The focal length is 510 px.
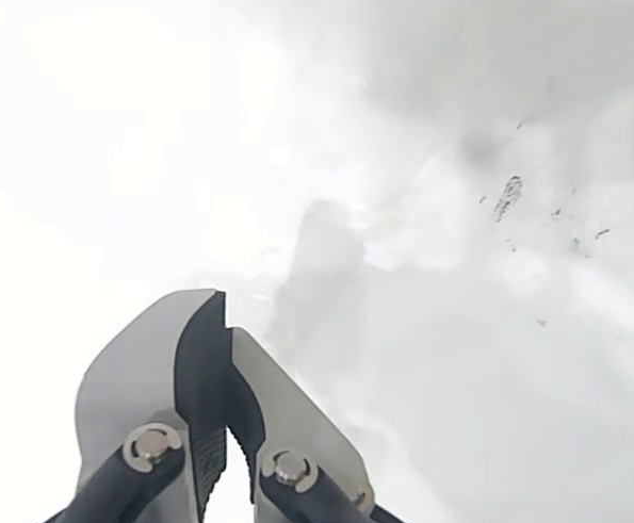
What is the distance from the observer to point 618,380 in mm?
167

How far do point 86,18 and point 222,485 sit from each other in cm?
17.8

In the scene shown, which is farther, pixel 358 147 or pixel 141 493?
pixel 358 147

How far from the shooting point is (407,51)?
15.5 centimetres

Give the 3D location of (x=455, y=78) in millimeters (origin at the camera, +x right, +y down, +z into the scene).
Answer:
(37, -50, 155)

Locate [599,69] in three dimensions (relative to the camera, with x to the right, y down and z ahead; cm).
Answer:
(7.3, -4.9, 15.0)

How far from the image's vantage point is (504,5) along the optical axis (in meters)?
0.150

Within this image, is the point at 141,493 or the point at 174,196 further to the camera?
the point at 174,196

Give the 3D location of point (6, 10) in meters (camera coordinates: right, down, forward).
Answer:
(-0.103, -0.086, 0.165)

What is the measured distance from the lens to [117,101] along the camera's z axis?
6.57 inches

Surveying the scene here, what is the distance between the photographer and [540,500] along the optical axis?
0.180 m

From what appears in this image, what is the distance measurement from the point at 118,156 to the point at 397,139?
0.299 feet

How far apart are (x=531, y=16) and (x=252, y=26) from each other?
0.246ft

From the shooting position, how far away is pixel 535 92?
0.153 meters

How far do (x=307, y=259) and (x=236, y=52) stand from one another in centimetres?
6.7

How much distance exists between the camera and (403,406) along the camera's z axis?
0.179m

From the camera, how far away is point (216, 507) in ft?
0.654

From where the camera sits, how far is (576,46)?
5.90 inches

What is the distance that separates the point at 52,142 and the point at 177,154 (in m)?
0.048

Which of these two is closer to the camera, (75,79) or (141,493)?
(141,493)

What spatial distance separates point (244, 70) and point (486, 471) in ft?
0.510
